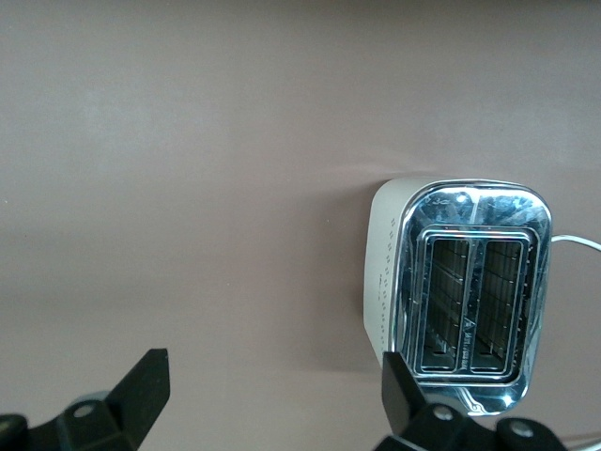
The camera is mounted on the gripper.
Of the surface at (485, 395) and the surface at (179, 241), the more distant from the viewpoint is the surface at (179, 241).
The depth of the surface at (169, 70) is forty-nine centimetres.
The direct distance between the surface at (463, 405) and the surface at (179, 241) works out to forty-one centimetres.
